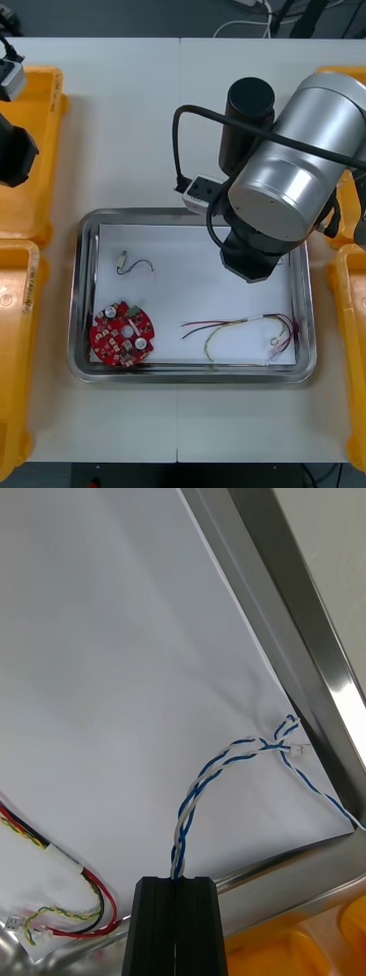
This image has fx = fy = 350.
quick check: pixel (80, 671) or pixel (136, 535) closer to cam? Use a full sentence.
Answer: Looking at pixel (80, 671) and pixel (136, 535), the camera sits closer to pixel (136, 535).
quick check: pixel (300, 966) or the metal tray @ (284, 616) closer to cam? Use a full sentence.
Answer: Looking at pixel (300, 966) and the metal tray @ (284, 616), the camera sits closer to the metal tray @ (284, 616).
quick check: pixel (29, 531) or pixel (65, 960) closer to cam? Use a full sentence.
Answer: Looking at pixel (29, 531) and pixel (65, 960), the camera sits closer to pixel (29, 531).
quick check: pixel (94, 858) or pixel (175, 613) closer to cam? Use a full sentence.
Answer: Looking at pixel (94, 858) and pixel (175, 613), the camera sits closer to pixel (175, 613).
